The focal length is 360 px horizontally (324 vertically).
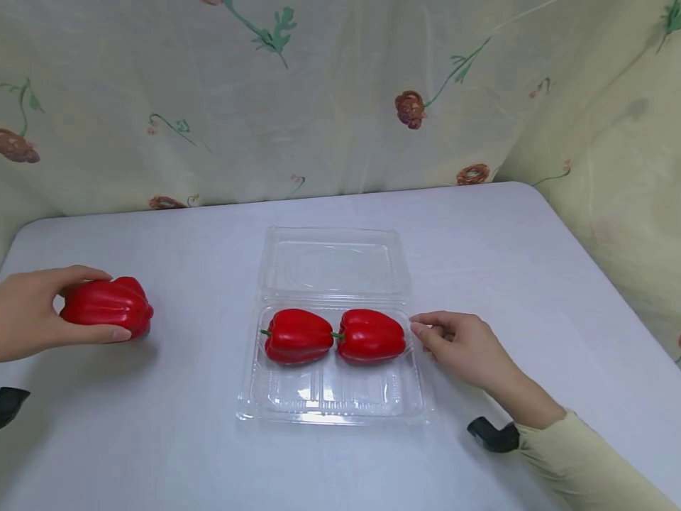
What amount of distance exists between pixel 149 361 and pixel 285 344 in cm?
19.7

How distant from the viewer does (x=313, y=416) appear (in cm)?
45.8

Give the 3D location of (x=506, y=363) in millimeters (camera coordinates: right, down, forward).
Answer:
(176, 128, 409)

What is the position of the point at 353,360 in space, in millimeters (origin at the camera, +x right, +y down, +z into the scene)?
(16, 154, 485)

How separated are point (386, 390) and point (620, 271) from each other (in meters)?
0.470

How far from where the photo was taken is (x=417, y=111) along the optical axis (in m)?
0.573

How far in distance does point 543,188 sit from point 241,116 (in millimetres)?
620

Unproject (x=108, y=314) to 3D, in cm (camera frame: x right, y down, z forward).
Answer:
(-25.2, 7.2, 36.8)

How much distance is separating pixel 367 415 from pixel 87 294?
1.227ft

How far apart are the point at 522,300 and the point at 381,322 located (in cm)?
23.6

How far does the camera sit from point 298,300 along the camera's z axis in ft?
1.806

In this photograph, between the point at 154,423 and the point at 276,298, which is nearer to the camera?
the point at 154,423

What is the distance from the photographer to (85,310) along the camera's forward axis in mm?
366

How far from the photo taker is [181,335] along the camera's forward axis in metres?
0.509

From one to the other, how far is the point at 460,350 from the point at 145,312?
0.360m

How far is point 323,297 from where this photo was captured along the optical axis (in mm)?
556

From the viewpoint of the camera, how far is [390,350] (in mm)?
485

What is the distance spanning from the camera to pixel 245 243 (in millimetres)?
627

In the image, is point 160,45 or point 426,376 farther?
point 426,376

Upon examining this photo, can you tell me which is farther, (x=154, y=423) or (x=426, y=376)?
(x=426, y=376)

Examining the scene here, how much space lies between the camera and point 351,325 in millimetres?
476
